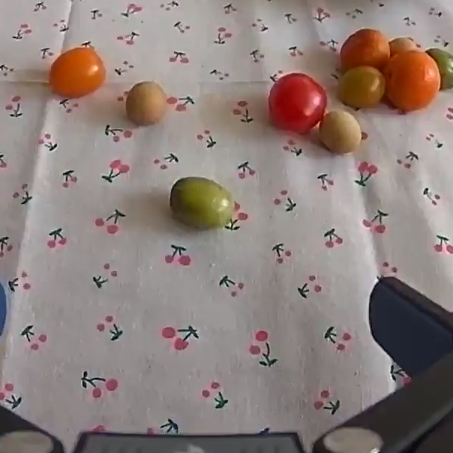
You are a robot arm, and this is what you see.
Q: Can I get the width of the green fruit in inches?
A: 1.4
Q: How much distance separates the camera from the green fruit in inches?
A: 11.7
